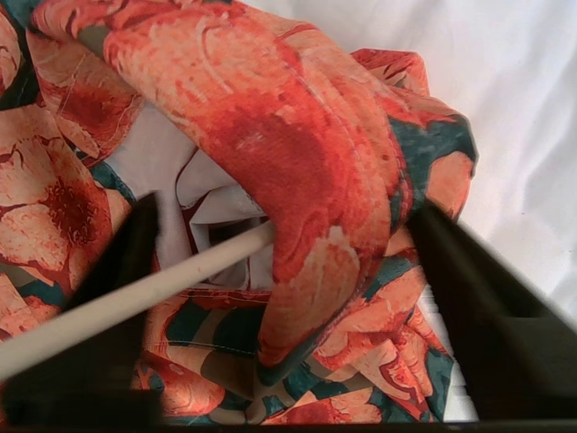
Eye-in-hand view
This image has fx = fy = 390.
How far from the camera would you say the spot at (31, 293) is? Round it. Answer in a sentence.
The range from the camera to the spot at (31, 293) is 0.21 m.

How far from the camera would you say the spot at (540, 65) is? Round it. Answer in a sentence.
The range from the camera to the spot at (540, 65) is 0.23 m.

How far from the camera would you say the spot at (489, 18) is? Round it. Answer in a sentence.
The range from the camera to the spot at (489, 18) is 0.22 m.

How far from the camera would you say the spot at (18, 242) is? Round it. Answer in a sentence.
The range from the camera to the spot at (18, 242) is 0.20 m.

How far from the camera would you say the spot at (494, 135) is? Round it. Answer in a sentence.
The range from the camera to the spot at (494, 135) is 0.24 m.

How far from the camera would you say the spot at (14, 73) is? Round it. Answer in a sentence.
The range from the camera to the spot at (14, 73) is 0.19 m.

